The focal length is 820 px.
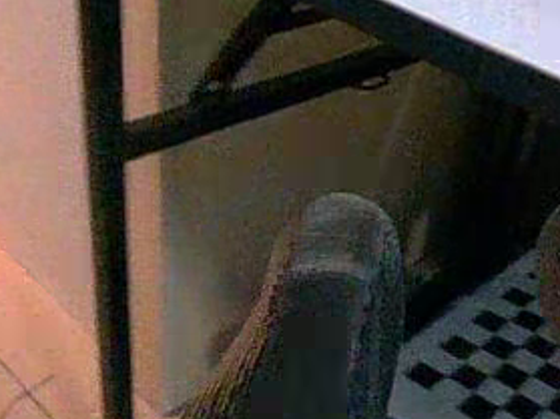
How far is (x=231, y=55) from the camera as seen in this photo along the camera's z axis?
2.120 feet

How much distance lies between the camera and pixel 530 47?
0.296 metres

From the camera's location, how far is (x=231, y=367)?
71 millimetres

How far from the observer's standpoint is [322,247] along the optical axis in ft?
0.268

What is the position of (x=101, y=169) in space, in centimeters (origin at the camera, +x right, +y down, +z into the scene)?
(-13.7, -3.2, 67.0)

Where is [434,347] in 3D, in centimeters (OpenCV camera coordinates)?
(15.7, 14.0, 82.1)

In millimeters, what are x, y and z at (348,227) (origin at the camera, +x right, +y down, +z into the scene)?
(7, 2, 86)

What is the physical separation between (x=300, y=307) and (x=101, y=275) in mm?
689

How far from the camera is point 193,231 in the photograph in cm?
89.4

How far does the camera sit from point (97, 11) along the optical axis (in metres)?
0.592

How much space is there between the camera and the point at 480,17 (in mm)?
318

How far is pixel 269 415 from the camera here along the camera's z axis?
0.063 m

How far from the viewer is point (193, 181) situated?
0.857 m
